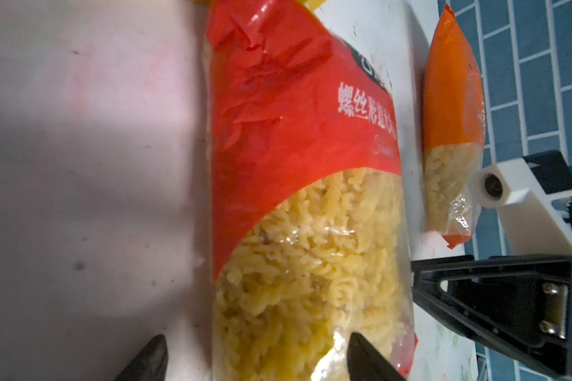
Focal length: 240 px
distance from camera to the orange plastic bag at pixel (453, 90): 29 cm.
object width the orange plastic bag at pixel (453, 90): 8 cm.
